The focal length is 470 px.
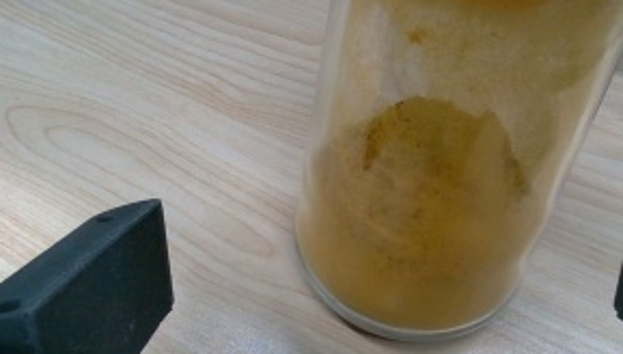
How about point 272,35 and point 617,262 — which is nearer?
point 617,262

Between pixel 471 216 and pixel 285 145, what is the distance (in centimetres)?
7.3

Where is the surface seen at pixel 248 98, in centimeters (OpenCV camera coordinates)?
(-1.9, -2.4, 14.8)

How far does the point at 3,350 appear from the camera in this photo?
1.77 inches

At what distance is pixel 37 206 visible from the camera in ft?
0.36

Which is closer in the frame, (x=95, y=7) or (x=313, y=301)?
(x=313, y=301)

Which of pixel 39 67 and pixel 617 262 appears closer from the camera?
pixel 617 262

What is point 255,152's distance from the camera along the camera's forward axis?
0.427ft

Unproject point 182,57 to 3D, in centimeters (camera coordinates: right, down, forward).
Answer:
(-4.3, -4.0, 16.2)

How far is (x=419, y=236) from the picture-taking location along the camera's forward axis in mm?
72

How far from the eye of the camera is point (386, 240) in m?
0.07

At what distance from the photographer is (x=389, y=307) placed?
0.272 feet

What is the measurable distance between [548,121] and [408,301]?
0.129 feet

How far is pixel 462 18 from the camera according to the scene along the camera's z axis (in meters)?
0.05

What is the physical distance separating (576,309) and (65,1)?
19.9 centimetres

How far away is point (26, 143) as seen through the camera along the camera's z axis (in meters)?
0.13

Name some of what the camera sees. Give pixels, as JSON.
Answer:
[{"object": "glass", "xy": [423, 171]}]

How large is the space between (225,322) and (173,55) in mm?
103
